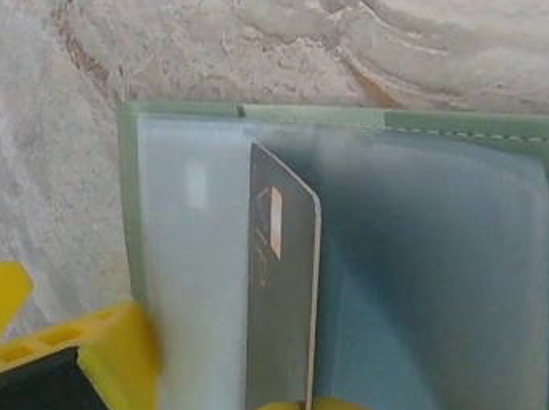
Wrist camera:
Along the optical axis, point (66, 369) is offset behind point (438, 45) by 40 millimeters.
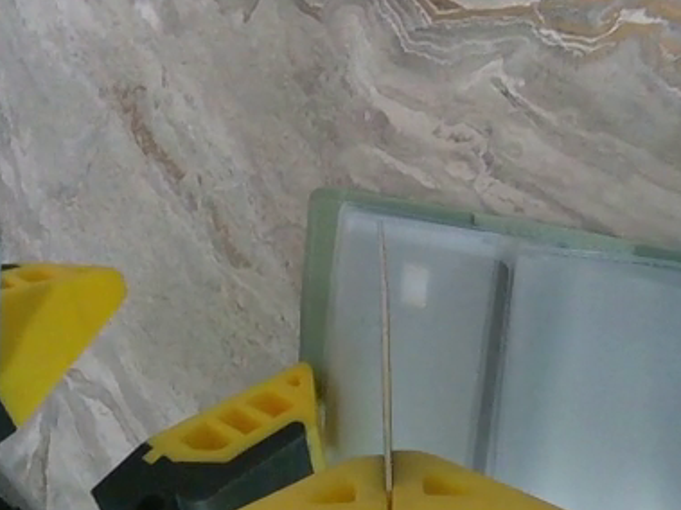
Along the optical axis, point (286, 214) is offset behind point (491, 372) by 67 millimeters.
